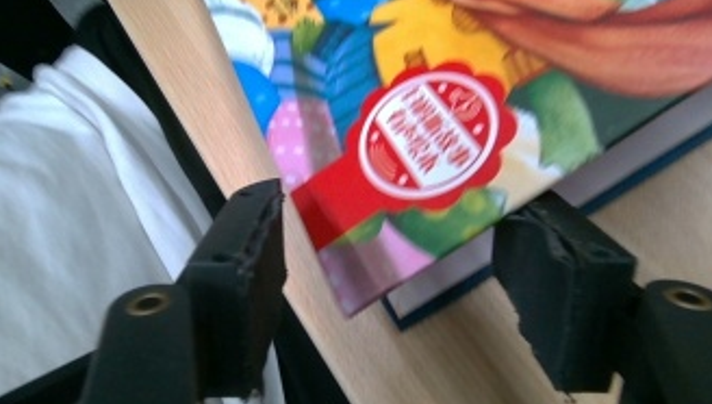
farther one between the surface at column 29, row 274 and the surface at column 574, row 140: The surface at column 29, row 274.
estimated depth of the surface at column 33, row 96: 30.0 centimeters.
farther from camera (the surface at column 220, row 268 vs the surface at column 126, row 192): The surface at column 126, row 192.
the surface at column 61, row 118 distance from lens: 25.8 centimeters.
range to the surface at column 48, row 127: 25.3 centimeters.
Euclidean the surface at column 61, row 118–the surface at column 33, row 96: 6.6 centimeters.
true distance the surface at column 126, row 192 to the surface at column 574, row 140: 20.7 centimeters.
